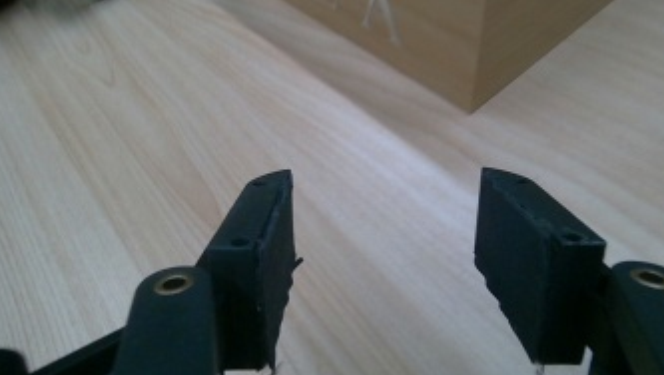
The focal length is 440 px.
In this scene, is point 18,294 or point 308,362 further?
point 18,294

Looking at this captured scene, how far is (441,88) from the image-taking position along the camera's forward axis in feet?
0.725

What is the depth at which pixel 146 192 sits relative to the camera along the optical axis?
21.8 cm

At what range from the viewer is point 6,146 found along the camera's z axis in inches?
10.03

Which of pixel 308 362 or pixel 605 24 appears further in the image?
pixel 605 24

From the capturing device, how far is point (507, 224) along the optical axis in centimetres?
8.4

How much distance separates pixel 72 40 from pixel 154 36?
0.064 m

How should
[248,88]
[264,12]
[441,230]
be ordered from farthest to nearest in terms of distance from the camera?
[264,12], [248,88], [441,230]

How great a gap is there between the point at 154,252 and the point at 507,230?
16.2 cm

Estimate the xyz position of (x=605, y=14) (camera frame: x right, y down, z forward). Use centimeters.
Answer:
(16.3, -10.3, 24.7)

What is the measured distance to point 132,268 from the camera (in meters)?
0.195

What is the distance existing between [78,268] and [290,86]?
13.9 cm

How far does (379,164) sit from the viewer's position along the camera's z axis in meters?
0.207

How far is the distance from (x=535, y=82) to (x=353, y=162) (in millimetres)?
107

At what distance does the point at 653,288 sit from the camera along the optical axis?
6.2cm

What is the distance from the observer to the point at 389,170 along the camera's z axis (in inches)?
8.05

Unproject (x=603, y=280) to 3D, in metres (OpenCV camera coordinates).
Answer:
(0.045, 0.015, 0.070)

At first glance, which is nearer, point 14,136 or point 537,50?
point 537,50

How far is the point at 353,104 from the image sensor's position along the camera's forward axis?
0.765ft

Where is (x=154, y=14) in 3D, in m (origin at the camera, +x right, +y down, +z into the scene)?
(-0.130, -0.127, 0.318)

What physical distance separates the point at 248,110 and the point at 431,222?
12.1cm

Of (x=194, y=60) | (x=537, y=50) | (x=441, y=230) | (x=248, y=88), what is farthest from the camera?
(x=194, y=60)
